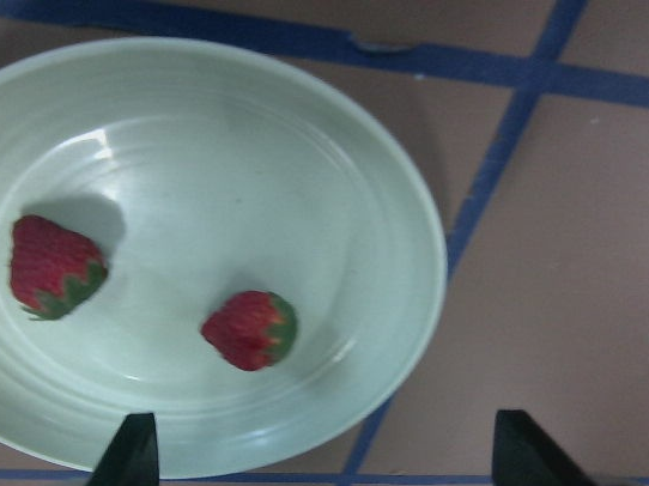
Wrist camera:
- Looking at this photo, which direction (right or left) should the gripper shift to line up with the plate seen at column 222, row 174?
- Left.
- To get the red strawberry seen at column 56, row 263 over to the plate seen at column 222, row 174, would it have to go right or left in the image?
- Right.
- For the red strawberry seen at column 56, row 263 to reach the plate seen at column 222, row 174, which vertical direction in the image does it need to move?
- Up.
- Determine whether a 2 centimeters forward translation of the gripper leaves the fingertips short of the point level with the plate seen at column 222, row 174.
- Yes.
